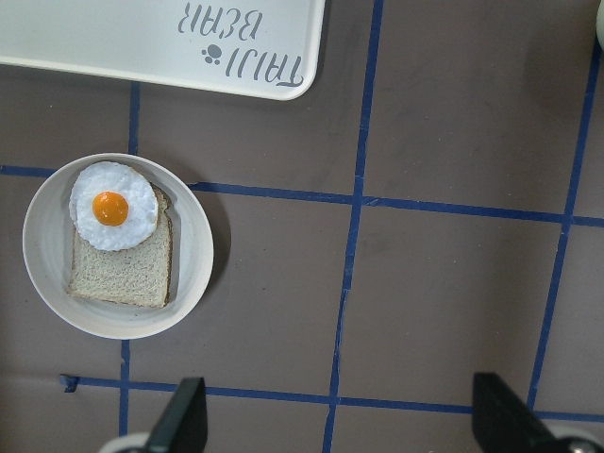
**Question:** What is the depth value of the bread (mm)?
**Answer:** 470

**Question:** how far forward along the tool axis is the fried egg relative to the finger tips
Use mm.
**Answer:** 291

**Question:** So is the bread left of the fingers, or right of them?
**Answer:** left

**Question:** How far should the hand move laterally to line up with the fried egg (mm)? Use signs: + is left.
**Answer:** 207

